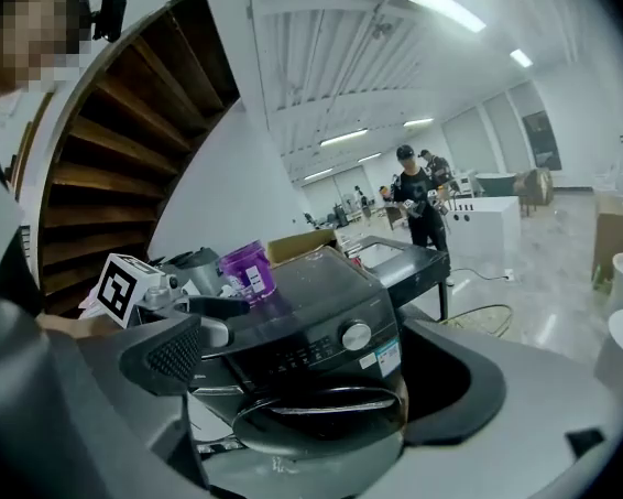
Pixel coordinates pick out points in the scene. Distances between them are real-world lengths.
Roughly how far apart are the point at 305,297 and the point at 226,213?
1432 millimetres

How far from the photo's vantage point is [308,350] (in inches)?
12.39

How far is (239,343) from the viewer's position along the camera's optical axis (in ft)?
1.07

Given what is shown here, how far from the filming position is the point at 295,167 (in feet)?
13.44

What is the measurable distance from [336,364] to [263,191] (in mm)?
1580

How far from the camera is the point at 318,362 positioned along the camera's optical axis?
322mm

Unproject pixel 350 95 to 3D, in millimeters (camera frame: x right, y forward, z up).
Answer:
(655, 1999, 2394)

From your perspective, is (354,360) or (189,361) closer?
(189,361)

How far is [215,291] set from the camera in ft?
3.77

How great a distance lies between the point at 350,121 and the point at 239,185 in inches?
113.16

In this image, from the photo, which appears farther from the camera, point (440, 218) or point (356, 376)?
point (440, 218)

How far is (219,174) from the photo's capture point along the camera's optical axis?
1.41 metres

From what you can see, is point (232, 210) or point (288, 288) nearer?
point (288, 288)

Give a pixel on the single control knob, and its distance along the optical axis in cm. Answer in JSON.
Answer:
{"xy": [357, 336], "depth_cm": 31.0}

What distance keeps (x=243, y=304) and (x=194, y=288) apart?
2.463ft

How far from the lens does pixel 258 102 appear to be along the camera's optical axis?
1.33 meters

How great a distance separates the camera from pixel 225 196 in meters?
1.47

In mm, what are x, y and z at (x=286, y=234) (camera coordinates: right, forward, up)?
(-254, 1686, 159)
